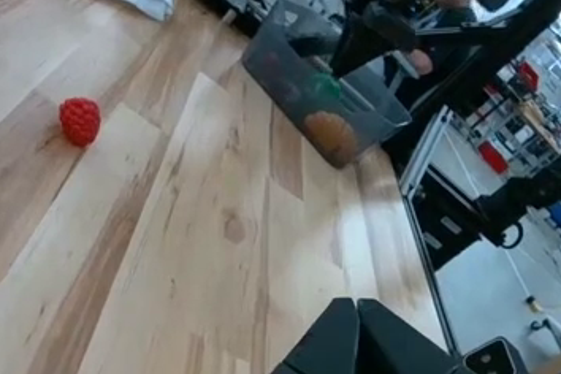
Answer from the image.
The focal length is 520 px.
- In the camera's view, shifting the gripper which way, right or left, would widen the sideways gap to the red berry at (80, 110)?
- Right.
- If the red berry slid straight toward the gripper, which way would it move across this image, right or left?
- Right.
